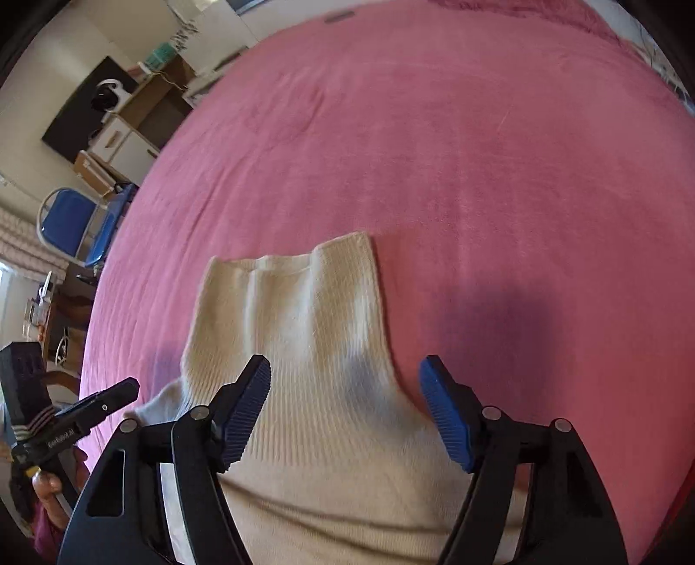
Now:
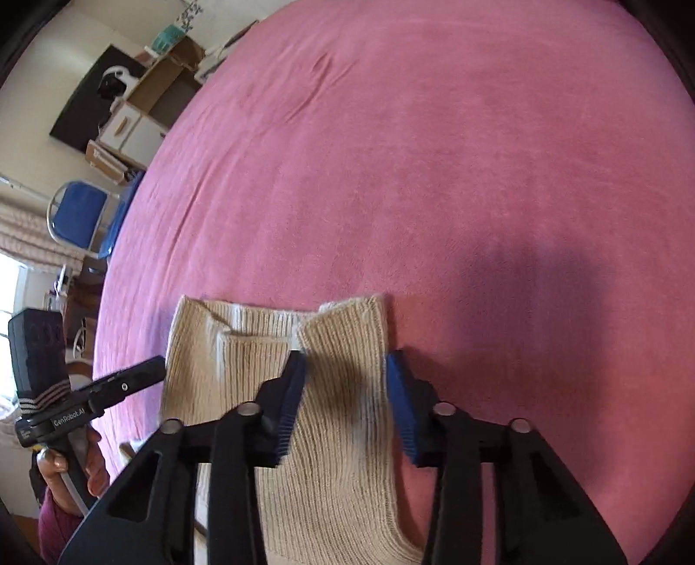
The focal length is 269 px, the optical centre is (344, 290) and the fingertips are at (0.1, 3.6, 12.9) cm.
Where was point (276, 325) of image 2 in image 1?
[296, 264]
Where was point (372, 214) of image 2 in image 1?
[357, 195]
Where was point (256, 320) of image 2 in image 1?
[280, 264]
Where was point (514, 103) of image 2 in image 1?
[451, 124]
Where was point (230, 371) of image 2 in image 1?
[259, 299]
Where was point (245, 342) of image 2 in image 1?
[274, 275]
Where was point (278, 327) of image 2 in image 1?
[297, 263]
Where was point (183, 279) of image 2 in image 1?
[206, 252]
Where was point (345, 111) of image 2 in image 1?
[337, 132]
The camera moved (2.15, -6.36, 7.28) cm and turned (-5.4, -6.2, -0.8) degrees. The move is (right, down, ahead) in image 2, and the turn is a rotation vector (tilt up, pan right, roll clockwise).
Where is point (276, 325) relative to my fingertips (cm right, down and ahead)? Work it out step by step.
Same point in image 1: (296, 264)
Lens distortion: small
Without the rotation = (296, 264) rotated by (5.4, 6.2, 0.8) degrees = (326, 238)
Parallax in y = 238 - 325 = -87 px
Pixels from centre = 238 - 290 = -52 px
Depth = (focal length * move down - pixels from centre * move ahead) / parallax = (269 * (-6.36) - (-52) * 7.28) / (-87) = (-1710.84 - (-378.56)) / (-87) = -1332.28 / (-87) = 15.3 cm
Right of the camera ~ -4.0 cm
Down from the camera ~ 2.1 cm
From the fingertips = (right, down, depth) - fingertips = (-4.0, 2.1, 15.3) - (0.1, 3.6, 12.9) = (-4.1, -1.5, 2.4) cm
Between the fingers? no
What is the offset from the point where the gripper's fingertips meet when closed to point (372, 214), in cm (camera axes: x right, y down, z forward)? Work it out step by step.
Same point in image 1: (357, 195)
Lens distortion: too large to triangulate
Depth ~ 14.2 cm
Right of the camera = (x - centre x) * depth / focal length = (372 - 344) * 14.2 / 269 = 1.5 cm
Down from the camera = (y - centre y) * depth / focal length = (214 - 290) * 14.2 / 269 = -4.0 cm
From the fingertips = (right, down, depth) - fingertips = (1.5, -4.0, 14.2) - (0.1, 3.6, 12.9) = (1.4, -7.6, 1.3) cm
Between the fingers? no
